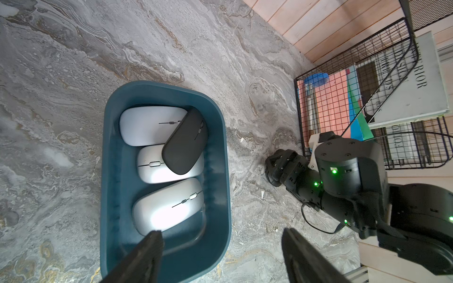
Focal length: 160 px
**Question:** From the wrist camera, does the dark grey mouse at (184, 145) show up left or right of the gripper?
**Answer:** Left

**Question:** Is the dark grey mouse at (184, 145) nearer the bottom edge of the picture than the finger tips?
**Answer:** No

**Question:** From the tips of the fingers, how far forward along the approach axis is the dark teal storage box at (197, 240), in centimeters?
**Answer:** 11.3 centimeters

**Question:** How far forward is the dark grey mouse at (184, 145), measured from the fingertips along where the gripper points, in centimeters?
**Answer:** 14.7 centimeters

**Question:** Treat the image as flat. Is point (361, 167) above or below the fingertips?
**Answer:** Above

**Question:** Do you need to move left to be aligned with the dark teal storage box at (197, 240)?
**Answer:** Yes

